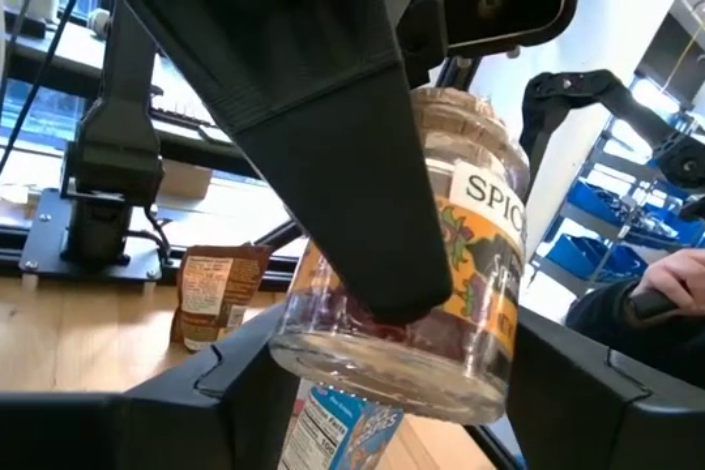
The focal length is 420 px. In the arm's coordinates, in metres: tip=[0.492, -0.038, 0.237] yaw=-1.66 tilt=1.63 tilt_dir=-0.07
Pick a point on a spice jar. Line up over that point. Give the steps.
Spice jar: pixel (427, 366)
Going straight down, the gripper lands at: (393, 312)
Offset right in the image ≈ -0.001 m
Offset up in the image ≈ -0.041 m
Image right, in the arm's axes = (cos(yaw), sin(yaw)) = (cos(-1.66), sin(-1.66)) = (-0.089, -0.996)
Image up, in the arm's axes = (-sin(yaw), cos(yaw)) = (0.996, -0.089)
Move = offset right · image right + offset up · image up = -0.001 · (-0.089, -0.996) + (-0.041) · (0.996, -0.089) = (-0.041, 0.005) m
New position = tip + move = (0.492, -0.038) + (-0.041, 0.005) = (0.451, -0.033) m
Distance to move = √((-0.041)² + 0.005²) = 0.041 m
Already lined up (within 0.02 m)? 0.041 ≥ 0.02, so no
